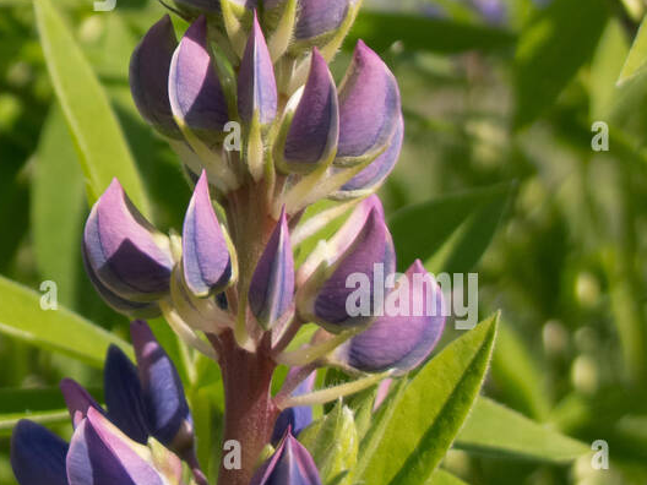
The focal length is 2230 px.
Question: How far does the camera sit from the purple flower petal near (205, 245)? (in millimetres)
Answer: 252 mm

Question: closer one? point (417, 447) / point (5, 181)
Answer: point (417, 447)

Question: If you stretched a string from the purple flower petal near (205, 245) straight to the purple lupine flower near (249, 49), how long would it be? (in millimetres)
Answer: 23 mm

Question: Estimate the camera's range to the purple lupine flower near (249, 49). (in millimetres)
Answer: 252 mm

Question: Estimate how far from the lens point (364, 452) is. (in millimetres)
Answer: 252 mm

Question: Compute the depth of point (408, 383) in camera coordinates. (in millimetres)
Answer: 257 mm

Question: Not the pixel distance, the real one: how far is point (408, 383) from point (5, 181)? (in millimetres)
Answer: 186 mm

